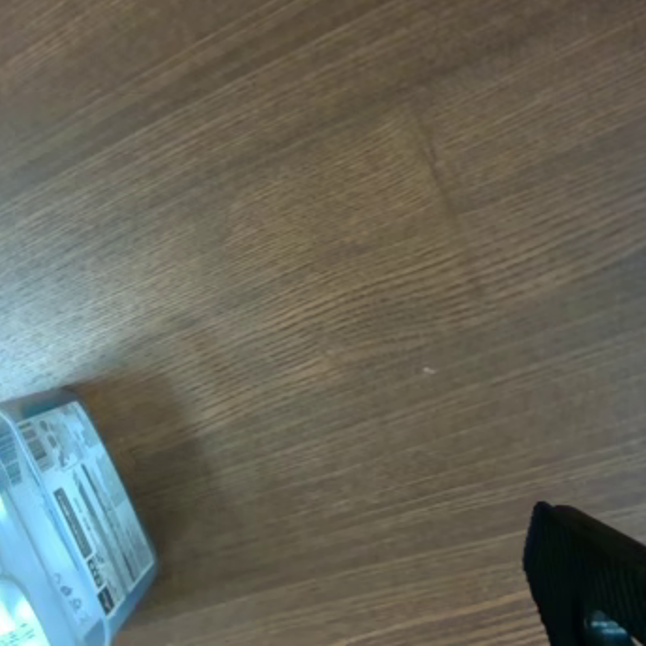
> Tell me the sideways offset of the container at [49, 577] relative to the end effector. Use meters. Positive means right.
-0.077
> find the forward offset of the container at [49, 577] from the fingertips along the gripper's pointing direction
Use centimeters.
9.6
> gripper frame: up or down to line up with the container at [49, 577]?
down
